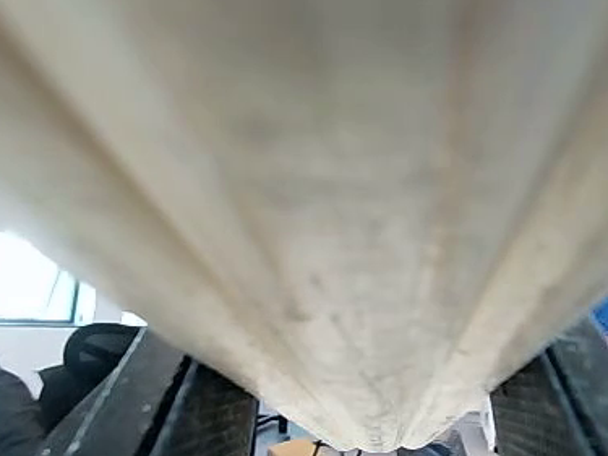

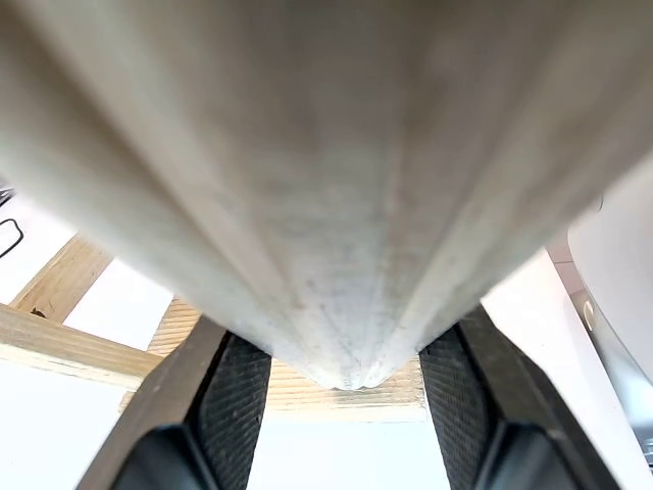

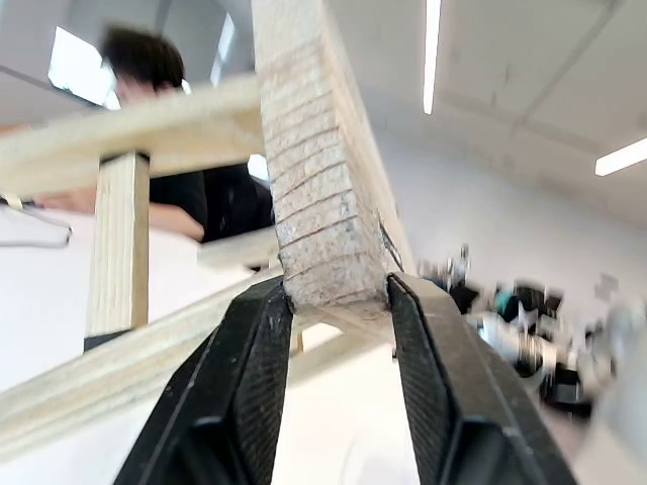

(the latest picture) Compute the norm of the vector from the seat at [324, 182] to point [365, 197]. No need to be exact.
16 mm.
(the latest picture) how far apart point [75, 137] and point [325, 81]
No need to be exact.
134 mm.
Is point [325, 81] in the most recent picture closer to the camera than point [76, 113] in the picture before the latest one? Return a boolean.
False
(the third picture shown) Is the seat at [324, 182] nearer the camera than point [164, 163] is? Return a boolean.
True
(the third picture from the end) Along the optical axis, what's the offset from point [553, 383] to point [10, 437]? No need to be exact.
832 mm.
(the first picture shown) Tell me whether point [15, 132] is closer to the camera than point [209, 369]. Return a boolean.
True
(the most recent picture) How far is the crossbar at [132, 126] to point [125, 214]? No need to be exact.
44 mm.
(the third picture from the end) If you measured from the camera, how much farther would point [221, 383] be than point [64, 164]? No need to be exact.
26 mm.
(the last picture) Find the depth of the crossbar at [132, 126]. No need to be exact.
150 mm.
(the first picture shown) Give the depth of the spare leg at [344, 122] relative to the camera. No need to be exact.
39 mm.
